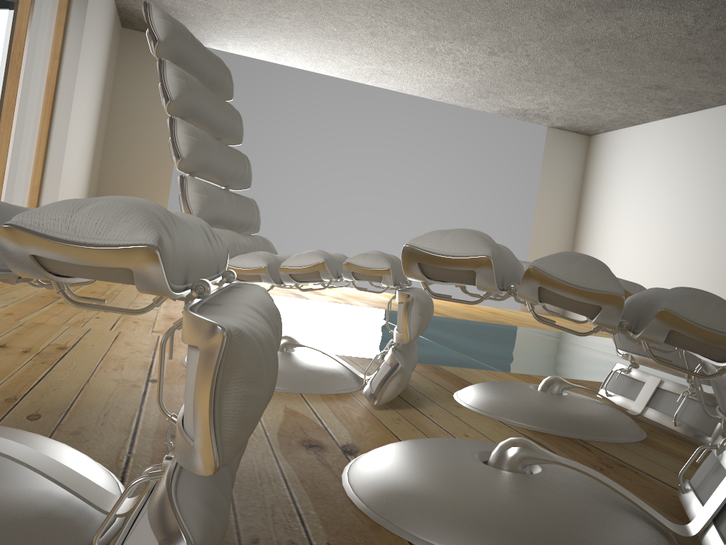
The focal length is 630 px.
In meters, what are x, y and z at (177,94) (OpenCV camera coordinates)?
(-0.50, -0.42, 1.68)

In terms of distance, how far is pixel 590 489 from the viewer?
39.9 inches

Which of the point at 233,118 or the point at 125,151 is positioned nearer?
the point at 233,118

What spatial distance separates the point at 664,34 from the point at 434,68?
232 centimetres

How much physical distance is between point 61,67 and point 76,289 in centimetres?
234

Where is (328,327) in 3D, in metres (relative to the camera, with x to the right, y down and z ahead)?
(-0.17, 0.37, 3.18)

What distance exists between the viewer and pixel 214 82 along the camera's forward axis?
2.05m

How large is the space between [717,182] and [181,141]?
6164mm

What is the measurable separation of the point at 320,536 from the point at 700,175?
269 inches

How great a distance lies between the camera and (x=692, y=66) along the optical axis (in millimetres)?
5467

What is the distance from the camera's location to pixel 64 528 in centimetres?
69

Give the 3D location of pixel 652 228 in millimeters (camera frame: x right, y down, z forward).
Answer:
(3260, -279, 7073)

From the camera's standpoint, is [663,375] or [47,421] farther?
[663,375]

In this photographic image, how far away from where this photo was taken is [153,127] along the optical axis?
22.6 ft

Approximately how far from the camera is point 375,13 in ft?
17.5

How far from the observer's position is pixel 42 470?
744 millimetres

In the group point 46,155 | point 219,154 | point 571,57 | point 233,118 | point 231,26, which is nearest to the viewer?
point 219,154

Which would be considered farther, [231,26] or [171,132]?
[231,26]

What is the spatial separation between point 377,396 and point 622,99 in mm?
6127

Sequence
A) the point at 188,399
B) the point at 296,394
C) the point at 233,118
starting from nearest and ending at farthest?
the point at 188,399, the point at 296,394, the point at 233,118

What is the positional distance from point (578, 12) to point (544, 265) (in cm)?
457

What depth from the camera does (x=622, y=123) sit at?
298 inches

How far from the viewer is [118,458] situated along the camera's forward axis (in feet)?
3.27
